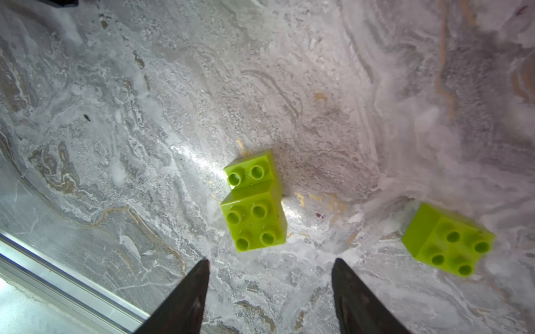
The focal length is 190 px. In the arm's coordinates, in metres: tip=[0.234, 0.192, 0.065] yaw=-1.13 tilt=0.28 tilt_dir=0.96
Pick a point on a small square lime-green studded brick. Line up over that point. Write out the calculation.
Small square lime-green studded brick: pixel (444, 240)
Going straight down, the gripper lands at: (272, 250)
Error right in the picture: about 0.100 m
Error up in the picture: about 0.004 m
Picture right, in the arm's axes = (cos(yaw), sin(yaw)) = (cos(-1.13), sin(-1.13)) = (0.427, -0.904)
Picture up, in the arm's axes = (-sin(yaw), cos(yaw)) = (0.904, 0.427)
Move = error right * picture right + error up * picture up = 0.100 * (0.427, -0.904) + 0.004 * (0.904, 0.427) = (0.046, -0.089) m
Target = tip + move = (0.234, 0.192) + (0.046, -0.089) = (0.280, 0.103) m
Length of the move = sqrt(0.046^2 + (-0.089)^2) = 0.100 m
Lined up before the move (within 0.02 m)? 0.100 >= 0.02, so no
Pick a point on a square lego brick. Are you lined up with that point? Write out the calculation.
Square lego brick: pixel (251, 208)
Going straight down, the gripper lands at: (272, 250)
Error right in the picture: about -0.012 m
Error up in the picture: about 0.023 m
Picture right, in the arm's axes = (cos(yaw), sin(yaw)) = (cos(-1.13), sin(-1.13)) = (0.427, -0.904)
Picture up, in the arm's axes = (-sin(yaw), cos(yaw)) = (0.904, 0.427)
Move = error right * picture right + error up * picture up = -0.012 * (0.427, -0.904) + 0.023 * (0.904, 0.427) = (0.016, 0.021) m
Target = tip + move = (0.234, 0.192) + (0.016, 0.021) = (0.250, 0.213) m
Length of the move = sqrt(0.016^2 + 0.021^2) = 0.026 m
Lined up (within 0.02 m)? 0.026 >= 0.02, so no
